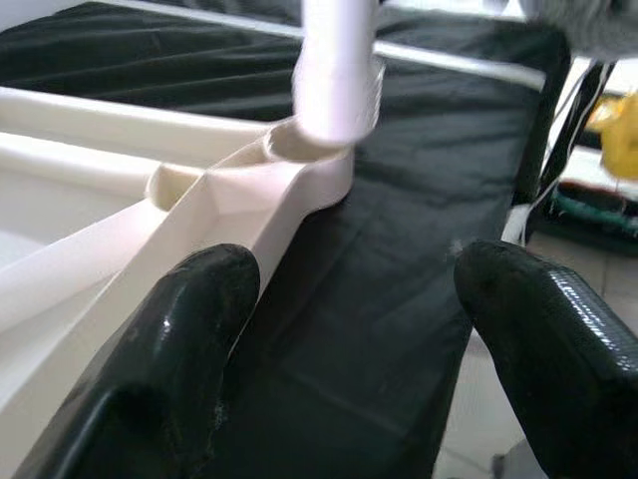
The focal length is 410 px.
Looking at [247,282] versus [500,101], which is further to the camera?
[500,101]

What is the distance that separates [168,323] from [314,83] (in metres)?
0.166

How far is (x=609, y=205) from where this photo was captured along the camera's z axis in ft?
3.064

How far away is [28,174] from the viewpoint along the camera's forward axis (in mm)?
281

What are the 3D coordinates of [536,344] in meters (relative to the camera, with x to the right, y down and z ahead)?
(0.037, 0.018, 0.069)

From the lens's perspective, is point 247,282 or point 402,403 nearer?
point 247,282

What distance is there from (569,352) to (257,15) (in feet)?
1.667

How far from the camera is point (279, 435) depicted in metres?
0.167

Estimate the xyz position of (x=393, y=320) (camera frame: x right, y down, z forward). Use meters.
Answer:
(0.035, 0.040, 0.199)

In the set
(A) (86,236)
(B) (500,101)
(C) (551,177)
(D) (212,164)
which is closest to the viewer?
(A) (86,236)

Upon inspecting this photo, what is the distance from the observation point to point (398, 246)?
23.1 cm

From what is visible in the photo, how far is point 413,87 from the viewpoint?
0.357 metres

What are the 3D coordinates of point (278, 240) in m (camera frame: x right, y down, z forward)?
(-0.023, 0.001, 0.214)

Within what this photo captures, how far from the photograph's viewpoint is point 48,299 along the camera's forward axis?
0.659 feet

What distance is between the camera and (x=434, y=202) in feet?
0.835

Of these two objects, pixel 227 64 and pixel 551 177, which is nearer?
pixel 227 64

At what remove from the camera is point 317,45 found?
0.190m

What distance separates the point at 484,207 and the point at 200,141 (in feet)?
0.617

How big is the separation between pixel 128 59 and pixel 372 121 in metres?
0.303

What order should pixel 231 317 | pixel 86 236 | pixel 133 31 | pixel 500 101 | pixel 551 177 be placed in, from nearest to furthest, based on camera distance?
pixel 231 317
pixel 86 236
pixel 500 101
pixel 133 31
pixel 551 177

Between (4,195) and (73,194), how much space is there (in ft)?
0.170

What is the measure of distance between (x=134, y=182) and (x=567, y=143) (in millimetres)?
904

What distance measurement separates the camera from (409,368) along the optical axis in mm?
183
